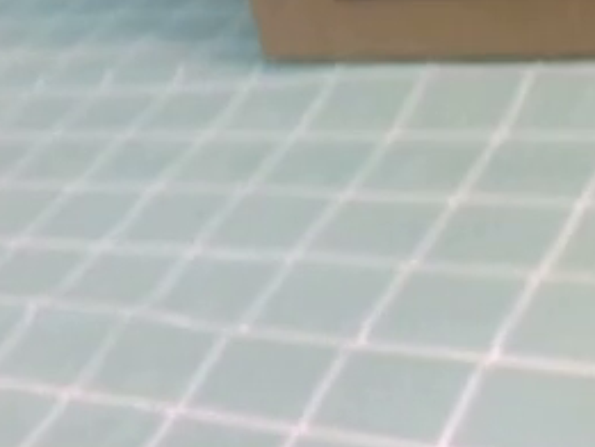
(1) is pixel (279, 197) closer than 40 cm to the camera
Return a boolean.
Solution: false
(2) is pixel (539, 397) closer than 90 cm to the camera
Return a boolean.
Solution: true
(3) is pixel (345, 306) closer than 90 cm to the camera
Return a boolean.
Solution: true
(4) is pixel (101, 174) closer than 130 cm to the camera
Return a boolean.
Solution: true
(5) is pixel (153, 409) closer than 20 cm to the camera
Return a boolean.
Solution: false
